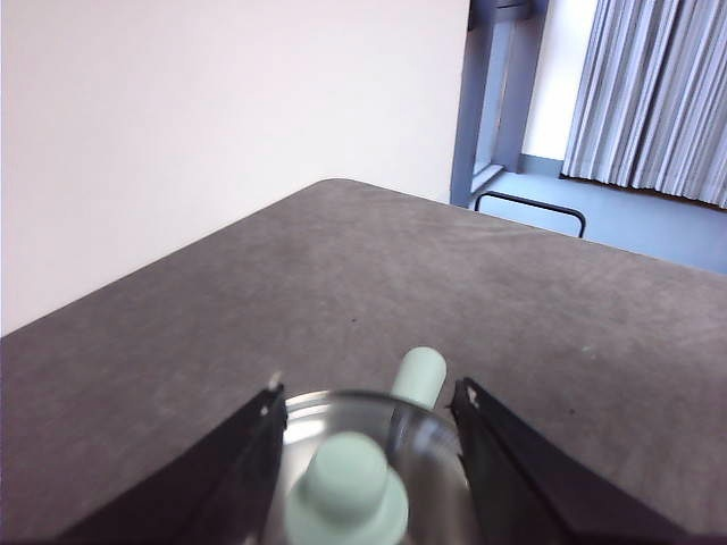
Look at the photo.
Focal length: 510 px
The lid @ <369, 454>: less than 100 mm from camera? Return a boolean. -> false
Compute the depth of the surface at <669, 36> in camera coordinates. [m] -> 2.751 m
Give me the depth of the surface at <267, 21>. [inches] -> 28.6 in
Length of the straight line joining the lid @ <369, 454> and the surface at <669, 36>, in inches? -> 129.2 in
